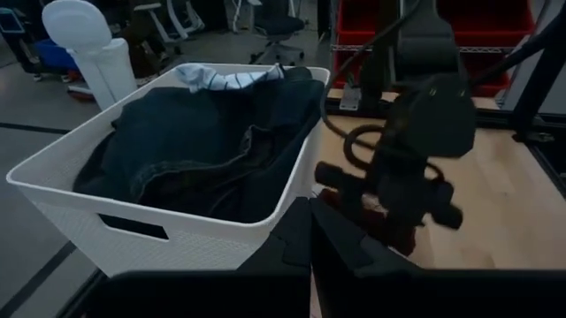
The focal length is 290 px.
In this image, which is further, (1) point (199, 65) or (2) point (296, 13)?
(2) point (296, 13)

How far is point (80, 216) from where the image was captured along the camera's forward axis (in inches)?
11.45

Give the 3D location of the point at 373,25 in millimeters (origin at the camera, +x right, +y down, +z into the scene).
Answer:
(610, -939, 1957)

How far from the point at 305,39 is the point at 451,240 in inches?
157.99

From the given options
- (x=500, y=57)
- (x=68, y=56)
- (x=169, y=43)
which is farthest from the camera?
(x=169, y=43)

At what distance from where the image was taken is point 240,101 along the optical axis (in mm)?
407

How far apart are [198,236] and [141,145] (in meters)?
0.132

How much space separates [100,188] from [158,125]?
3.75 inches

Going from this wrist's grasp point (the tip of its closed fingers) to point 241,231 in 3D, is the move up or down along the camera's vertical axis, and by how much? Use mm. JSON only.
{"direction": "down", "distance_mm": 37}

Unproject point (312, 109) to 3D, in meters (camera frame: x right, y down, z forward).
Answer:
(0.033, -0.062, 0.346)

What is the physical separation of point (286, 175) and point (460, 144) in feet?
0.573

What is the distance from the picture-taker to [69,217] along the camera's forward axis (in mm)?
299

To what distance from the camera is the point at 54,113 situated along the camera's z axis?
2.498m

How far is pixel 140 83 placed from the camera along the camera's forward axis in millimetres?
2858

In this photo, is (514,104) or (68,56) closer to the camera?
(514,104)

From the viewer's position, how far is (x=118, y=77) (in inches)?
92.63

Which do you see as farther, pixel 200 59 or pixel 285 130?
pixel 200 59

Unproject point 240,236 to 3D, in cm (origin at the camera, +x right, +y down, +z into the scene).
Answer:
(-3.6, 6.1, 23.3)

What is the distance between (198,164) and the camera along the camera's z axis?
29.8 centimetres

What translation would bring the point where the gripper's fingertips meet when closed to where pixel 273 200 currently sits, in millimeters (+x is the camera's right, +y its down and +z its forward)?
(-23, 25, 217)

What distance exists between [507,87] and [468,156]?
170.1 cm

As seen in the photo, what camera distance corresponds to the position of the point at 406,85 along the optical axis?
0.998 ft

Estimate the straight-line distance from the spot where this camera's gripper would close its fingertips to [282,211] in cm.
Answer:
14.5

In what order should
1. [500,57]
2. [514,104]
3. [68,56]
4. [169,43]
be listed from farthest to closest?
[169,43] > [68,56] > [500,57] > [514,104]

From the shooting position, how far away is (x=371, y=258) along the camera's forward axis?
0.204 feet

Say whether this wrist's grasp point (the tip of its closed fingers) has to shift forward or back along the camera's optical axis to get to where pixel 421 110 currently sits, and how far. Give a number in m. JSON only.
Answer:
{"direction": "forward", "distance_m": 0.148}

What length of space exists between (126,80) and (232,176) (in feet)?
8.341
